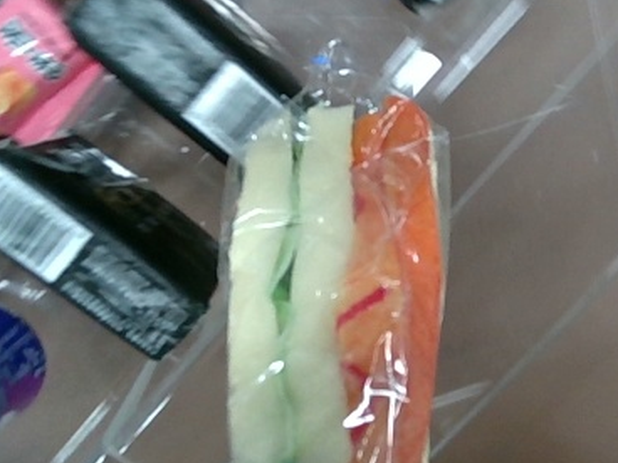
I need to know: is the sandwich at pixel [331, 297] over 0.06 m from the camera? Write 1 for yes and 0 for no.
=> 1
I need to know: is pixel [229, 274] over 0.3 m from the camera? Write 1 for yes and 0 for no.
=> 0
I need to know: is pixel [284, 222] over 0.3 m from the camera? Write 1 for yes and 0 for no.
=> 0
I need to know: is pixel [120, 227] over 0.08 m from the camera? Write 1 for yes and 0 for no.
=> 1
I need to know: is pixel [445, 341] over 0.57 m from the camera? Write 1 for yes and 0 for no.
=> 0
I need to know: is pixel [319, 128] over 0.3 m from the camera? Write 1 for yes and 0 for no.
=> 0
